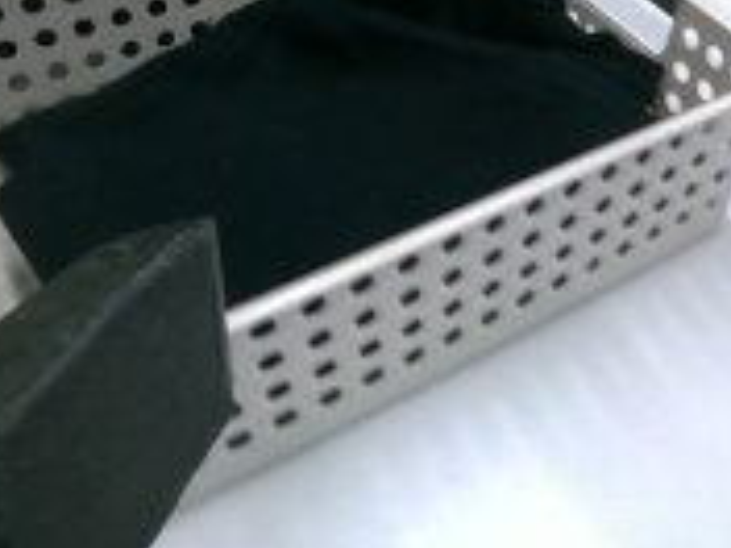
Question: Pixel (338, 413) and pixel (537, 26): which one is nearer to the camera?
Answer: pixel (338, 413)

Question: is pixel (413, 35) further away than 20 cm from cam
(yes/no)
Answer: Yes.

Question: What's the camera depth reading for pixel (517, 80) (cm)? Leave out the unit.
Answer: 34.8

Question: Range to pixel (292, 151) (cm)? Leave out the unit.
Answer: 36.8

Question: Estimate the distance that separates pixel (537, 26) and pixel (517, 80). I need it in cm. Leave out the unit.
Answer: 4.5

Question: How far is pixel (679, 305) located from pixel (413, 35) (cm)? Leave out the unit.
Answer: 15.5

Question: Say whether pixel (546, 363) is located less than 20 cm from the camera that shot this. (yes/no)
Answer: No.

